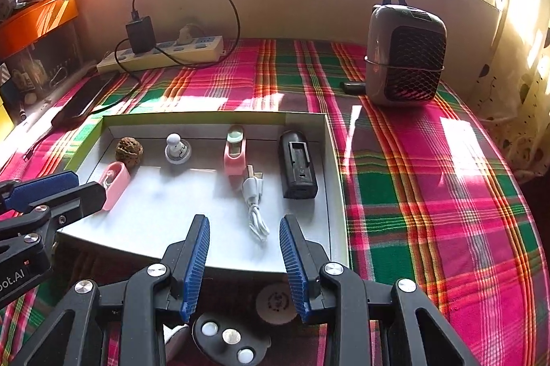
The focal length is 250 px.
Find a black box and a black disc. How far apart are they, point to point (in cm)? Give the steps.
Black box: at (298, 169), depth ~ 19.6 cm
Black disc: at (229, 339), depth ~ 10.9 cm
Gap across the image ~ 10.3 cm
Depth gap = 19.6 - 10.9 = 8.7 cm
Straight-line distance = sqrt(gap across the image**2 + depth gap**2) = sqrt(10.3**2 + 8.7**2) = 13.5 cm
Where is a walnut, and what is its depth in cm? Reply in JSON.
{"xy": [128, 152], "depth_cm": 22.2}
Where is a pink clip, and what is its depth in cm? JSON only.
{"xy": [235, 152], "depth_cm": 21.9}
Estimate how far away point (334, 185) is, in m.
0.18
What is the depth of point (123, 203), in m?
0.21
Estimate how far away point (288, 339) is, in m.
0.13
